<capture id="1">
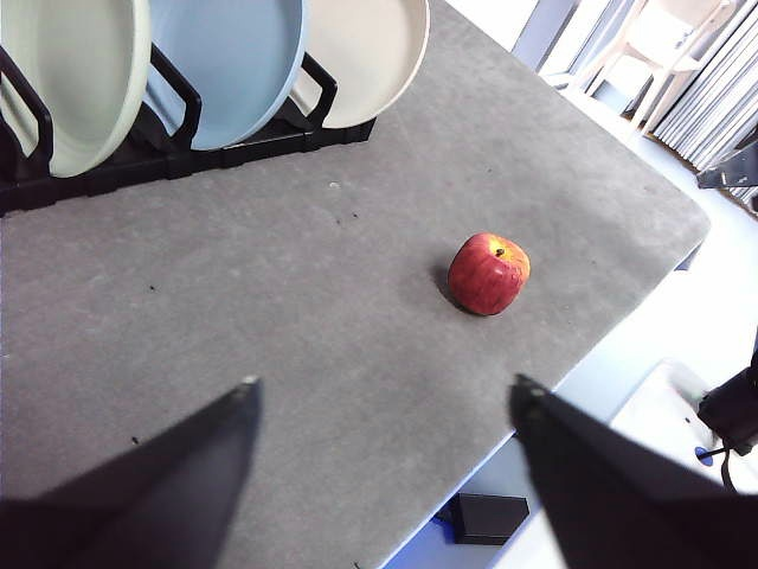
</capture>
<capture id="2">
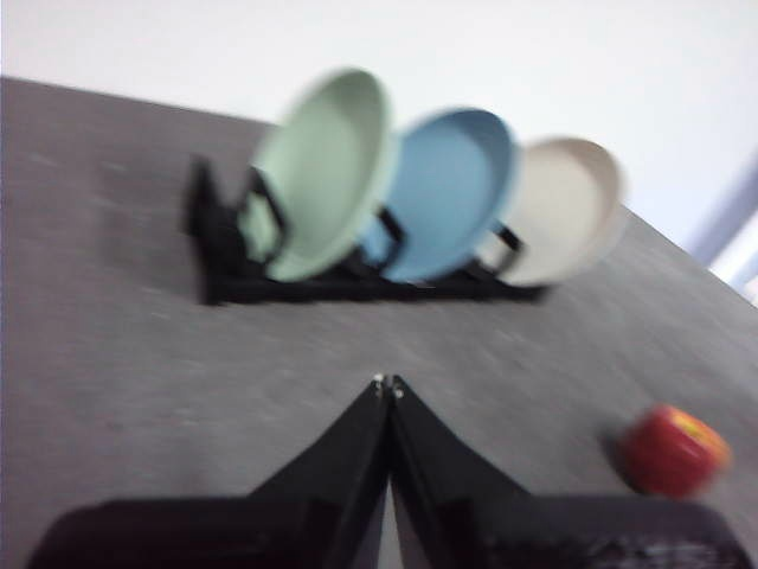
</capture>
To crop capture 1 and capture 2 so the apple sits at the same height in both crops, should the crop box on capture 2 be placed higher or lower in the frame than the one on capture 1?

Lower

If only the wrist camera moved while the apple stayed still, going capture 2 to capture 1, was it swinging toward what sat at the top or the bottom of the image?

The bottom

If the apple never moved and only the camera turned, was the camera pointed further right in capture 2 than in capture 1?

No

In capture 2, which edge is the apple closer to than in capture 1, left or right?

Right

